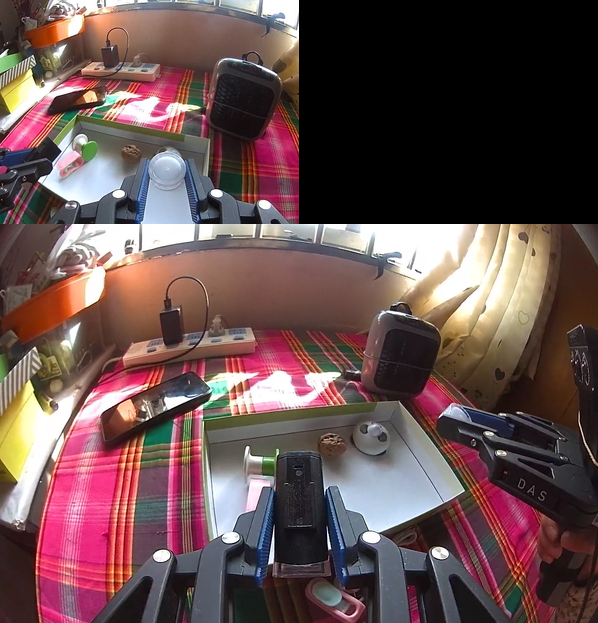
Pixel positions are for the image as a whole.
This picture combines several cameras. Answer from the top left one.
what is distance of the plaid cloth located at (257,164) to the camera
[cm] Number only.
22.9
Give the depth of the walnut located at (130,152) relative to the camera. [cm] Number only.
22.0
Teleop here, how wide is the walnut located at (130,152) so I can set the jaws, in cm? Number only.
2.8
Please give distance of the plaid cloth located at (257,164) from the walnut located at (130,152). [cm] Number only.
20.4
